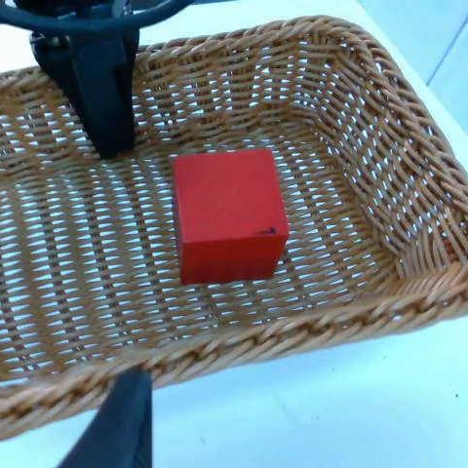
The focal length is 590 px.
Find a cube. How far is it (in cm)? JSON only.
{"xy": [229, 212], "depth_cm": 30.1}
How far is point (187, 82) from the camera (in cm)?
36.1
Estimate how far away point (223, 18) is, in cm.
79.4
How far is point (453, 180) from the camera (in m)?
0.31
